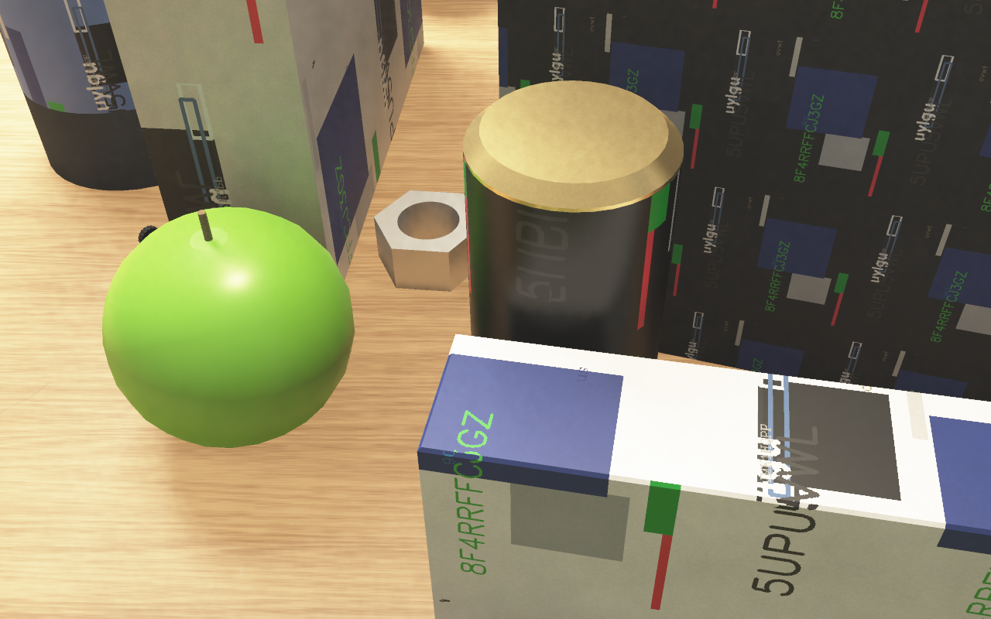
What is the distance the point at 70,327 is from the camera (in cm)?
38.8

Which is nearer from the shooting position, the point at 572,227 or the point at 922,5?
the point at 572,227

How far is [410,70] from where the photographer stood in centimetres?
51.7

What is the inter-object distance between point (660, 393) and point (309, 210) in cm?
17.5

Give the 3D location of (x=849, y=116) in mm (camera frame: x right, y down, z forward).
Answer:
(101, -55, 288)

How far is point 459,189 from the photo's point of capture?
451 mm

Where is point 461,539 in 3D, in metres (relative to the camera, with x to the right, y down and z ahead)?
(-0.008, 0.056, 0.244)

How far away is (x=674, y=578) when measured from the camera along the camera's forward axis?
0.778ft

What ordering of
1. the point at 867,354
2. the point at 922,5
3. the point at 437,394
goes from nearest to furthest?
the point at 437,394
the point at 922,5
the point at 867,354

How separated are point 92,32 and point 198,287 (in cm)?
16.7

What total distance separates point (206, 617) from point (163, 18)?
0.605 feet

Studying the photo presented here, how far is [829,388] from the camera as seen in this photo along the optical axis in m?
0.235

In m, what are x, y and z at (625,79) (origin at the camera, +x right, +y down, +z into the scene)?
(0.039, -0.069, 0.302)

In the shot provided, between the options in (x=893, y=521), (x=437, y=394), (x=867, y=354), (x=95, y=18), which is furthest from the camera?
(x=95, y=18)

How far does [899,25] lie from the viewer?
26.7 cm

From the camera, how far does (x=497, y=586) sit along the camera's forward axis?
0.836ft

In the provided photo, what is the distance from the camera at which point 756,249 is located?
0.328 m

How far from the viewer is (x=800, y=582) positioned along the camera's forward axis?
229mm

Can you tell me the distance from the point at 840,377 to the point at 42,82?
1.114 feet

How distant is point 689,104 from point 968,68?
76 millimetres

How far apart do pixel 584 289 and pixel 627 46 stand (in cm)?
9.3

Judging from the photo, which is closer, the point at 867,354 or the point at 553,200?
the point at 553,200
